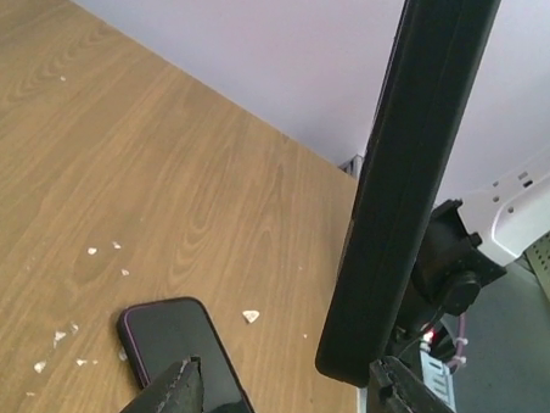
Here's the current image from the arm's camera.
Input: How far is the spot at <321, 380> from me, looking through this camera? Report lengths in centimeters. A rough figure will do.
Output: 43 cm
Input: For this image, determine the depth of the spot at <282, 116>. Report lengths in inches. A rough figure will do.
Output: 30 in
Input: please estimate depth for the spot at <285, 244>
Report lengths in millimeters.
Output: 532 mm
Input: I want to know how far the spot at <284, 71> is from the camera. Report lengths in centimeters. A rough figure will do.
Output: 71 cm
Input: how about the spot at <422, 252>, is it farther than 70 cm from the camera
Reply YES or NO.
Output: NO
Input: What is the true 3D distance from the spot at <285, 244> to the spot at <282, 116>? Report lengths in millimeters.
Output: 286 mm
